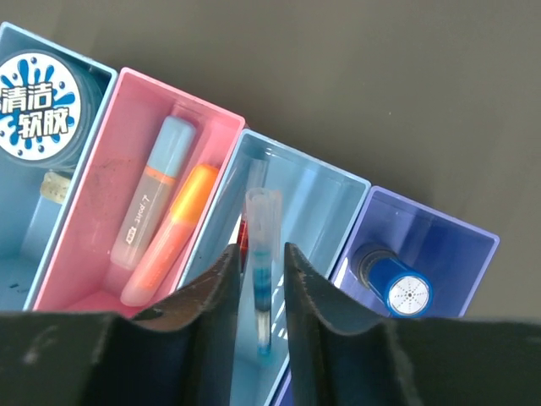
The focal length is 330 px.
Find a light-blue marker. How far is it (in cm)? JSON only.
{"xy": [155, 194], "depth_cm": 23.4}
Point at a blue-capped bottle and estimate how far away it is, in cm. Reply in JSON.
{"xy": [397, 283], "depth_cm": 18.0}
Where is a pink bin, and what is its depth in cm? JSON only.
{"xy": [137, 135], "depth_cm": 21.3}
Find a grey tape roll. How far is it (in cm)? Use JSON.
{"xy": [56, 187], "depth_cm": 24.3}
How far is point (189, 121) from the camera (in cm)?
23.6
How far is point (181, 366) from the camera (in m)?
0.05
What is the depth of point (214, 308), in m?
0.08
